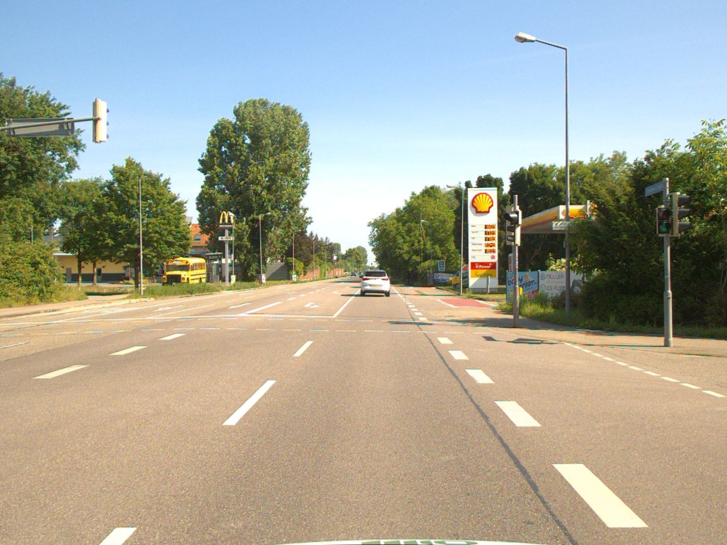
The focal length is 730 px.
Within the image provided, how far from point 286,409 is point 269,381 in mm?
2132

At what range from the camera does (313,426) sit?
724cm

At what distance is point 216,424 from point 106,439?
42.3 inches

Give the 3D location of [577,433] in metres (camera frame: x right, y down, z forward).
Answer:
(2.03, 1.45, 6.91)

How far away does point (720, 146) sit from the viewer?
20005 mm

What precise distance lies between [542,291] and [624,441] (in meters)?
23.4

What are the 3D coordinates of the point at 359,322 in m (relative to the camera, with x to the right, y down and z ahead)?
(-0.11, 1.45, 22.21)

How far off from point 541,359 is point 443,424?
6.14 metres

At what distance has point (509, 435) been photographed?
6.95 meters

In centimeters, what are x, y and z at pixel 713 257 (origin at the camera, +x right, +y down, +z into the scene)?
(1021, -42, 2121)

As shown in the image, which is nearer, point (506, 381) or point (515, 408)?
point (515, 408)

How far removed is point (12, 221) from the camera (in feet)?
157

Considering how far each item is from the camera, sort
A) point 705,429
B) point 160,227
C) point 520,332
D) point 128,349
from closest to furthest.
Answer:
point 705,429, point 128,349, point 520,332, point 160,227

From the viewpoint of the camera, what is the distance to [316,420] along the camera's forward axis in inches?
300

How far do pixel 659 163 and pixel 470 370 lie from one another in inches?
511

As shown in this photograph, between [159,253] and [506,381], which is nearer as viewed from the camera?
[506,381]

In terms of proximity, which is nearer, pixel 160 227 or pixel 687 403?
pixel 687 403

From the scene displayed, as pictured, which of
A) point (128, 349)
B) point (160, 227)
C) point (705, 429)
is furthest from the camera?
point (160, 227)

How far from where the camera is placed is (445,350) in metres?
14.6

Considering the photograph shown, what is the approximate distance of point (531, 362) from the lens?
497 inches

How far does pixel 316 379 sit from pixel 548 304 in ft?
61.0

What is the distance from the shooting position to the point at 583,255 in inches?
902

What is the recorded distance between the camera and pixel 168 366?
11.7 metres
